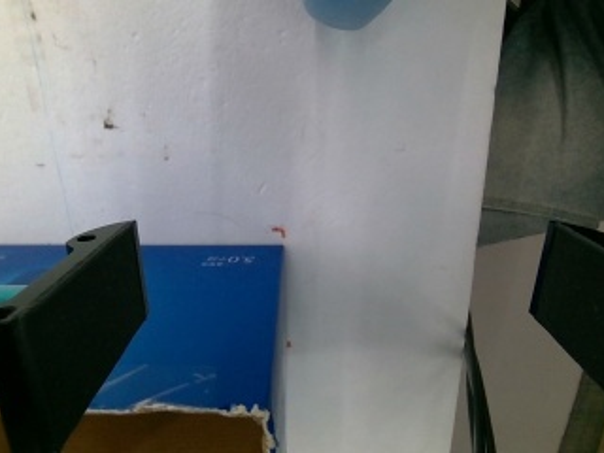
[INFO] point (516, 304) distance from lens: 40.2 inches
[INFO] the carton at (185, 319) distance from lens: 8.1 inches
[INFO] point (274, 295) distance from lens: 9.0 inches
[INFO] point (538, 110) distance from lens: 14.3 inches
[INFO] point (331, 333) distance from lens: 12.7 inches
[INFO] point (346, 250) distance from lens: 11.9 inches
